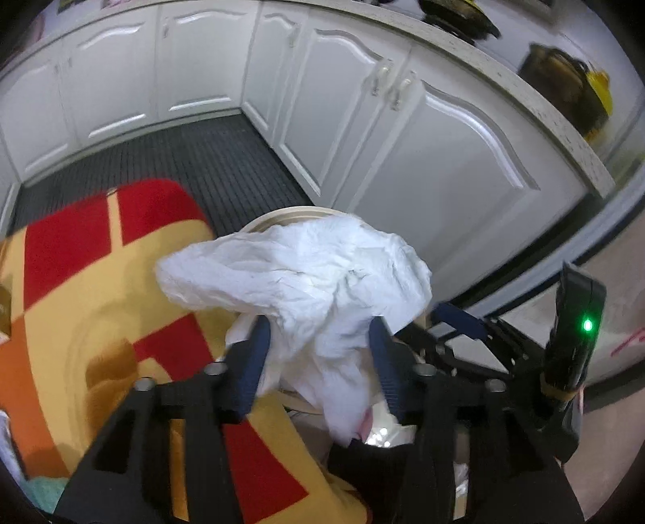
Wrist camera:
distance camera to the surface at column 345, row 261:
0.133 m
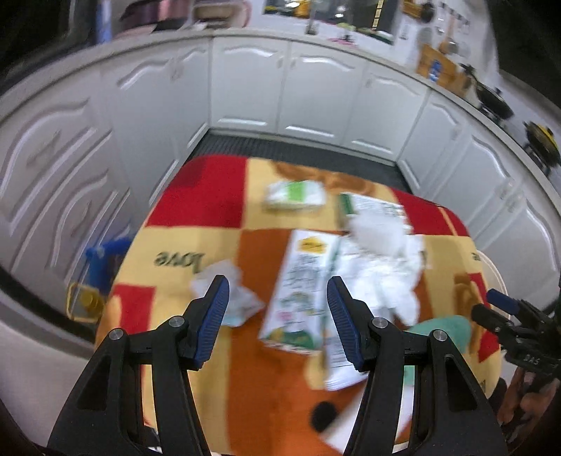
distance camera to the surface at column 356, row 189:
0.341 m
